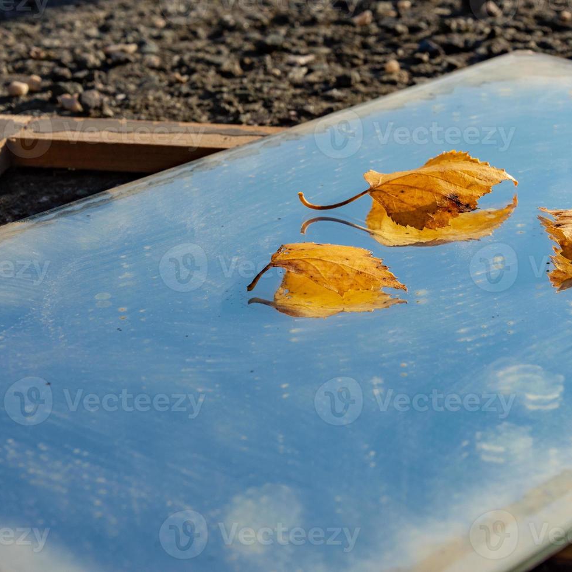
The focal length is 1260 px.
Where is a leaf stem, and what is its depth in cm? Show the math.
Position in the image: (330, 206)
Edges: (300, 201), (371, 189)
Apparent size = √((371 - 300)² + (201 - 189)²) = 72 px
Physical size ≈ 2.8 cm
Depth = focal length × physical size / apparent size = 1260 × 2.8 / 72 = 49.0 cm
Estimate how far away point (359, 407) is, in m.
0.393
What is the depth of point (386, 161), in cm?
52.6
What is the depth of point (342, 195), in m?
0.500
